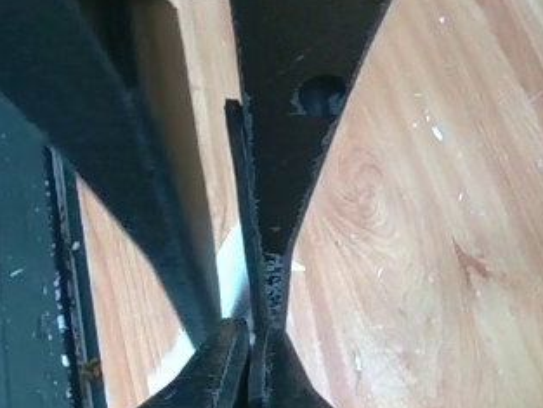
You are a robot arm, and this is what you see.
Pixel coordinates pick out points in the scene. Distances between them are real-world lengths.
(1) How far are the spot at column 512, row 391 and the spot at column 122, row 351 from each other? Reply in plain English.
Solution: approx 0.20 metres
(2) How far are the spot at column 49, row 158 and the spot at column 438, row 282 from each other? Reply in plain English.
Solution: approx 0.26 metres
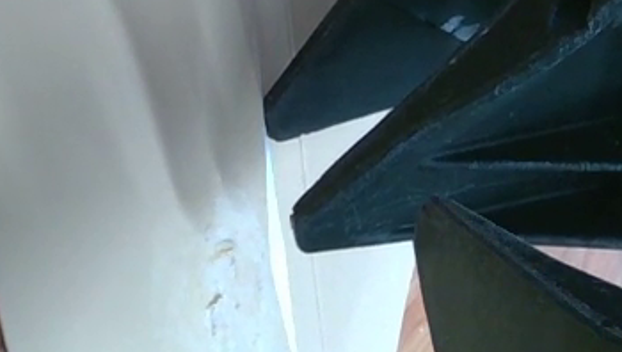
(3) How far are the spot at column 443, row 9 and the spot at column 23, row 41 from each other? Reply in plain English.
Solution: approx 0.11 metres
(4) How far are the spot at column 464, row 256 and the spot at column 582, row 52 from each other? Reply in plain English.
Solution: approx 0.06 metres
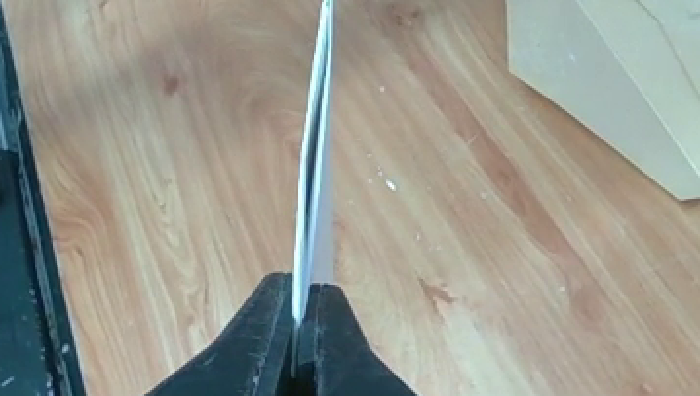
(5) How far are the spot at column 665, row 233 and the spot at column 32, row 186 from each other? Reply in plain English.
Solution: approx 0.42 metres
(6) How far are the spot at column 250, row 219 and the spot at column 570, row 98 from each other? Reply in plain English.
Solution: approx 0.19 metres
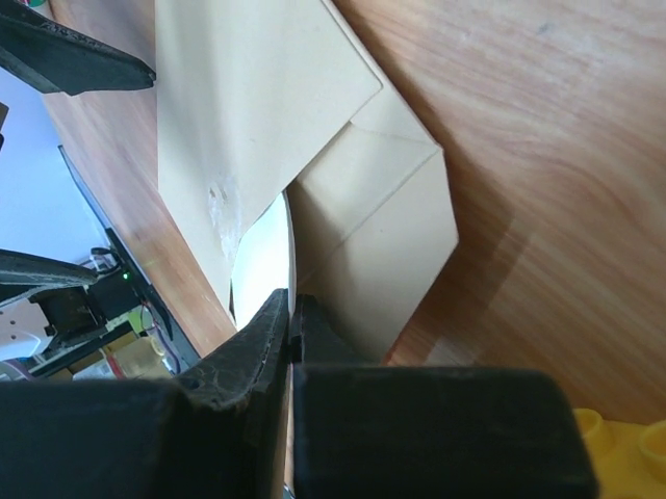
(7) How far are the spot at column 440, row 342 and the spot at column 431, row 241 from each other? Reply in plain English.
Solution: approx 0.03 metres
(8) How far are the spot at column 252, row 421 and the spot at column 596, row 428 from each other? Reply in plain English.
Solution: approx 0.06 metres
